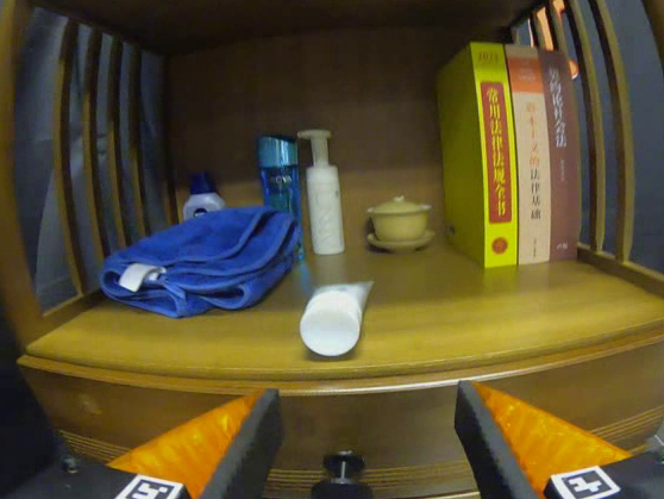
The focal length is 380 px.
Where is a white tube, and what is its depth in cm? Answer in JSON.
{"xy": [336, 317], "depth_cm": 21.8}
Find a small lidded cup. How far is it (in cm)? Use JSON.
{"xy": [400, 220], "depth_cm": 47.2}
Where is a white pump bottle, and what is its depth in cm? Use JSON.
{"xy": [323, 197], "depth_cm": 49.2}
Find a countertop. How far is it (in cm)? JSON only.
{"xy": [501, 322], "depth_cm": 25.0}
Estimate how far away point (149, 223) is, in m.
0.477
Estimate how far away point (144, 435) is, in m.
0.200
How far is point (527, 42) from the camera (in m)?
0.484
